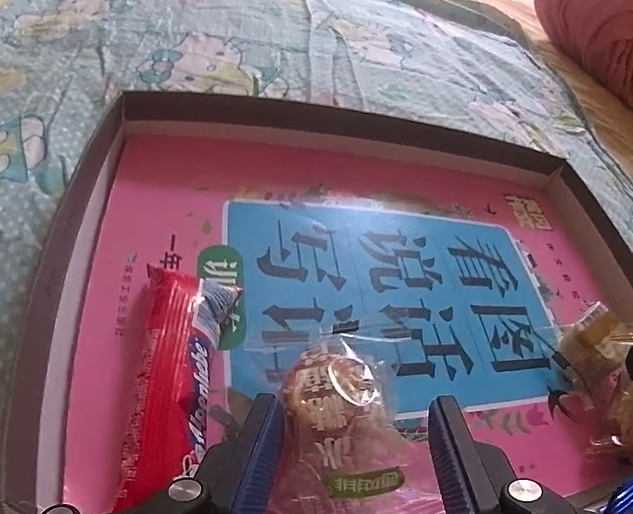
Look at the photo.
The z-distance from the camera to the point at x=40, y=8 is 31.4 cm.
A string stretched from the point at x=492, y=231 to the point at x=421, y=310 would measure 8.9 cm.
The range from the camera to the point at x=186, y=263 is 18.2 cm.
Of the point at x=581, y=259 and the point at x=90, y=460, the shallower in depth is the point at x=90, y=460.
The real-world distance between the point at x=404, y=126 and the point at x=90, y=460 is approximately 23.4 cm.
